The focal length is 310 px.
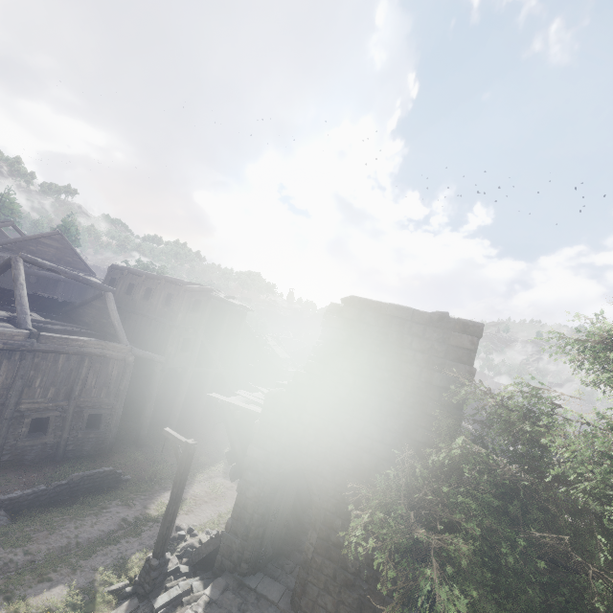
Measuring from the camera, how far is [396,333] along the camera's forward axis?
952cm

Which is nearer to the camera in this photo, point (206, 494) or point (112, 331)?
point (206, 494)

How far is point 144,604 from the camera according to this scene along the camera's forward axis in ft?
29.2

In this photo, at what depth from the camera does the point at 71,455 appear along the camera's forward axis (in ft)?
50.8

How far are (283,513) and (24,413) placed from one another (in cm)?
1226

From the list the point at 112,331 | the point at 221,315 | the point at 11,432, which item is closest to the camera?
the point at 11,432

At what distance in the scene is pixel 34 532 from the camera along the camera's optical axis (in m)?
10.3

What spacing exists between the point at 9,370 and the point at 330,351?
13679mm

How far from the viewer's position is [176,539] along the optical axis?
12.0 metres

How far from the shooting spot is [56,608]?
8211mm

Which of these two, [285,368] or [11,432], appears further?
[285,368]

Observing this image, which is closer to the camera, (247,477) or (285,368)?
(247,477)

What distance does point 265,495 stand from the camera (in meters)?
10.1

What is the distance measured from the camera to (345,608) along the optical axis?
28.6 feet

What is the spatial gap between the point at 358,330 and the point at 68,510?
12841 mm

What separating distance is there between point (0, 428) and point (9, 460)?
1.67 meters

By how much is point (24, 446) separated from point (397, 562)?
52.8 ft

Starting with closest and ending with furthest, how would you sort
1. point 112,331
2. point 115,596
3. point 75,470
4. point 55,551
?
1. point 115,596
2. point 55,551
3. point 75,470
4. point 112,331

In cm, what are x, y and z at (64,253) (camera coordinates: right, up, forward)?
(-2344, 515, 2970)

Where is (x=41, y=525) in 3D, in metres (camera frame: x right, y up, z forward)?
(-9.17, -7.58, 10.61)

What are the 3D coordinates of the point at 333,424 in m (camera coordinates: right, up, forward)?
(0.86, -3.74, 9.70)

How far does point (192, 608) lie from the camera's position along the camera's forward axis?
848 cm

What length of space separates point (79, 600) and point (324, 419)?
8.47 metres
